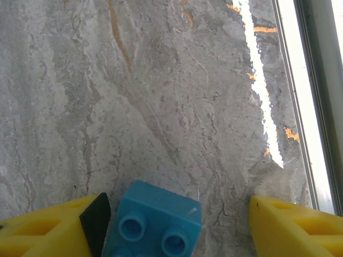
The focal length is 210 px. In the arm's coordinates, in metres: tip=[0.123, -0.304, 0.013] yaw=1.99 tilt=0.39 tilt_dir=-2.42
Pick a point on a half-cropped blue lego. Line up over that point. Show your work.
Half-cropped blue lego: at (153, 225)
Going straight down, the gripper lands at: (177, 207)
Gap right in the picture ≈ -0.007 m
Gap up in the picture ≈ 0.001 m
Picture right, in the arm's axes = (cos(yaw), sin(yaw)) = (cos(1.99), sin(1.99)) = (-0.407, 0.913)
Picture up, in the arm's axes = (-sin(yaw), cos(yaw)) = (-0.913, -0.407)
Move = gap right × picture right + gap up × picture up = -0.007 × (-0.407, 0.913) + 0.001 × (-0.913, -0.407) = (0.002, -0.007) m
Goal = tip + move = (0.123, -0.304) + (0.002, -0.007) = (0.125, -0.311) m
Distance to move = √(0.002² + (-0.007)²) = 0.007 m
Lined up before the move (within 0.02 m)? 0.007 < 0.02, so yes
